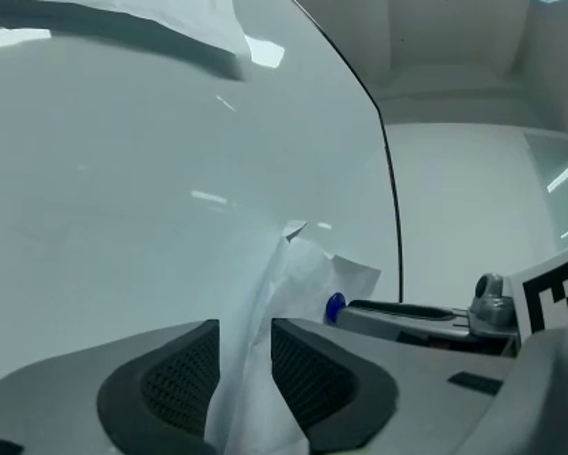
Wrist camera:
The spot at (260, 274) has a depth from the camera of 0.136m.
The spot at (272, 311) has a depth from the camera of 0.131m.
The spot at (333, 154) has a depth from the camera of 0.253m.
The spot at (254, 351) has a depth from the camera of 0.120m.
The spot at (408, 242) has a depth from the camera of 1.226m.
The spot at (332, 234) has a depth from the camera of 0.216m.
